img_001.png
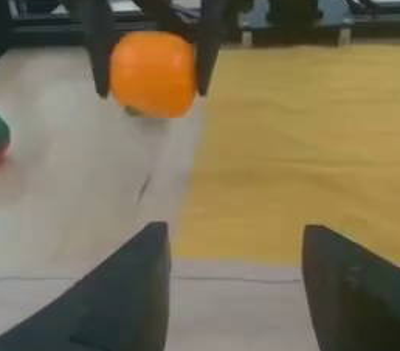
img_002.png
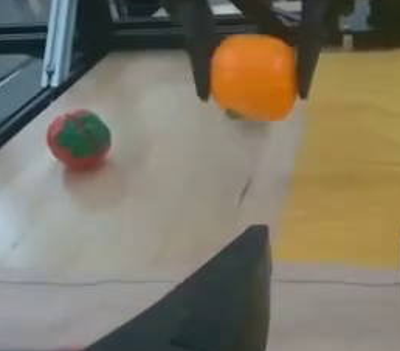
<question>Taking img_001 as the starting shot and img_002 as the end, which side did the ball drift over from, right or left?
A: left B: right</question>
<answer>A</answer>
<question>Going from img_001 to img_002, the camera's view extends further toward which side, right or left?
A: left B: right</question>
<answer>A</answer>
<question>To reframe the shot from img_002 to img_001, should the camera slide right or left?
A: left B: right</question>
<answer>B</answer>
